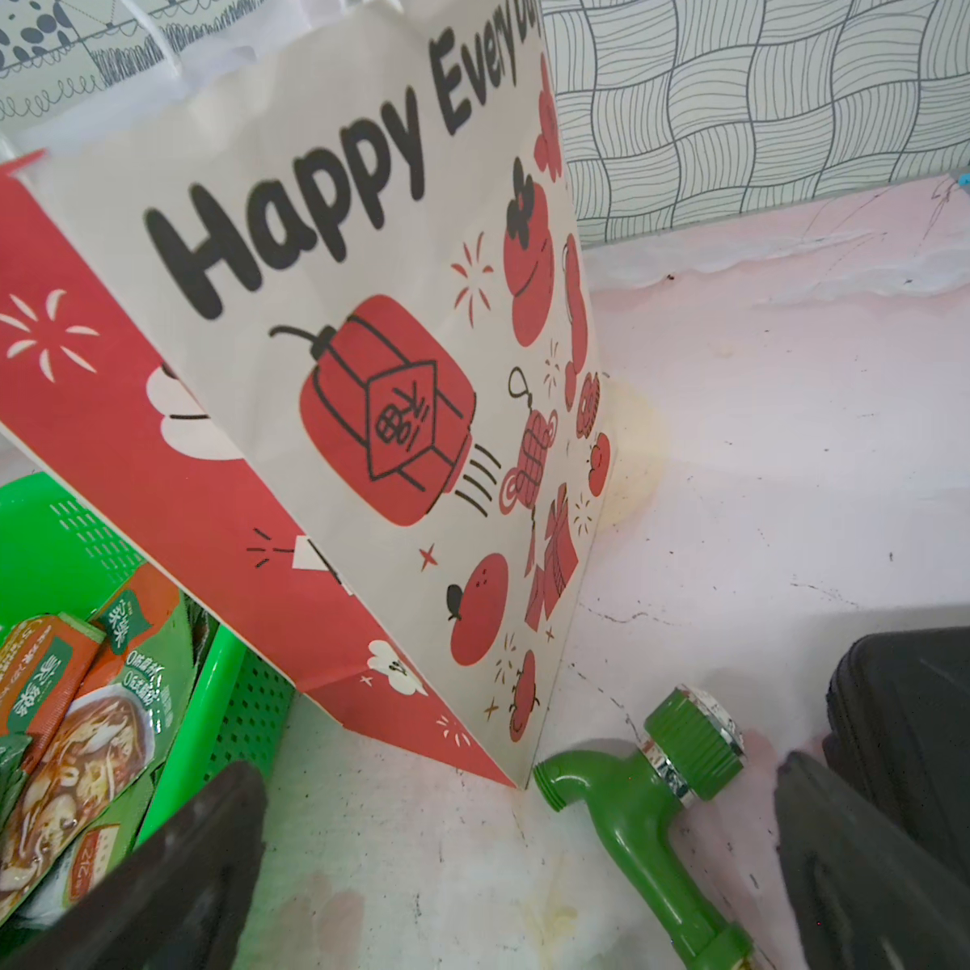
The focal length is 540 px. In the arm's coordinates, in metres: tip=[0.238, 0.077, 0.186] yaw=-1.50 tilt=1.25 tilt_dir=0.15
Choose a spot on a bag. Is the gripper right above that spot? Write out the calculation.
Bag: pixel (281, 352)
Going straight down, the gripper lands at: (617, 930)
Error right in the image ≈ -0.037 m
Error up in the image ≈ 0.063 m
Image right, in the arm's axes = (cos(yaw), sin(yaw)) = (cos(-1.50), sin(-1.50)) = (0.071, -0.997)
Image up, in the arm's axes = (-sin(yaw), cos(yaw)) = (0.997, 0.071)
Move = error right · image right + error up · image up = -0.037 · (0.071, -0.997) + 0.063 · (0.997, 0.071) = (0.060, 0.041) m
New position = tip + move = (0.238, 0.077) + (0.060, 0.041) = (0.298, 0.118) m
Distance to move = √(0.060² + 0.041²) = 0.073 m
Lined up (within 0.02 m)? 0.073 ≥ 0.02, so no
